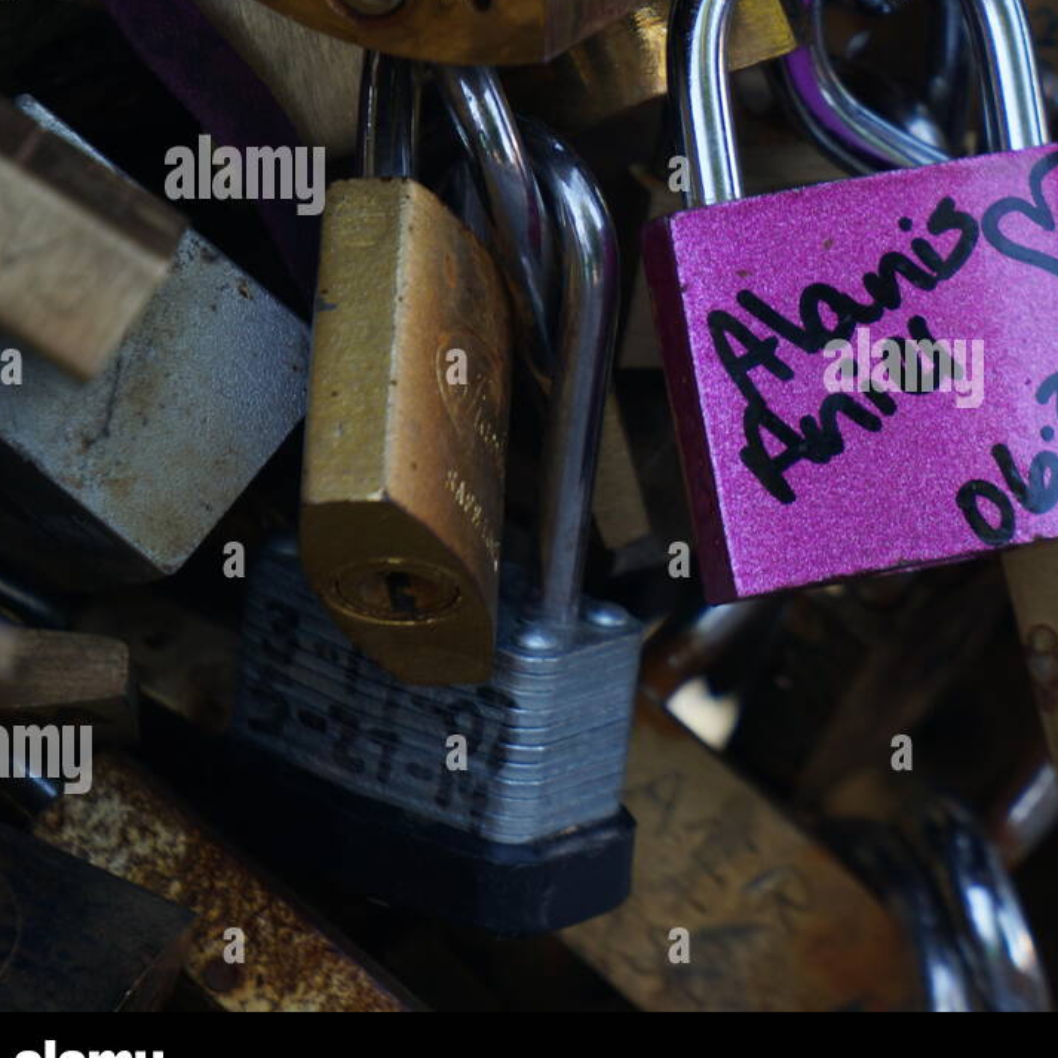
The straight-line distance between the brass padlock @ (404, 413) and the pink padlock @ (898, 322) is 5 cm.
The length of the gray padlock @ (549, 689) is about 7 cm.
The gray padlock @ (549, 689) measures 4 cm across.
The camera is separated from the pink padlock @ (898, 322) by 25 cm.
The purple ribbon @ (172, 33) lies at roughly 26 cm from the camera.
